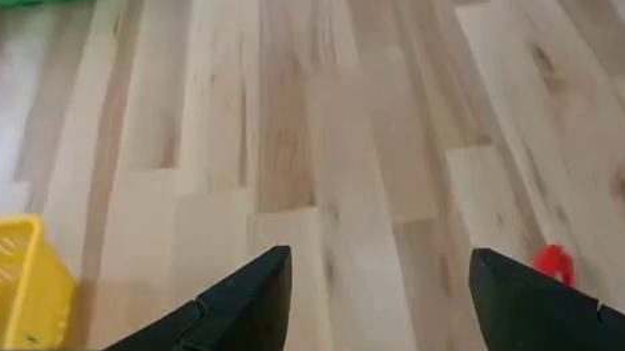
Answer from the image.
viewer distance to pixel (x=531, y=177) = 10.6 inches
range to pixel (x=593, y=161) = 10.6 inches
lens-to-pixel (x=92, y=80) distance = 14.0 inches
sensor-to-pixel (x=604, y=29) distance = 13.2 inches
pixel (x=487, y=33) ↔ pixel (x=347, y=52) distance = 4.5 inches
pixel (x=347, y=52) distance from viewpoint = 13.7 inches
pixel (x=487, y=33) depth value = 13.5 inches
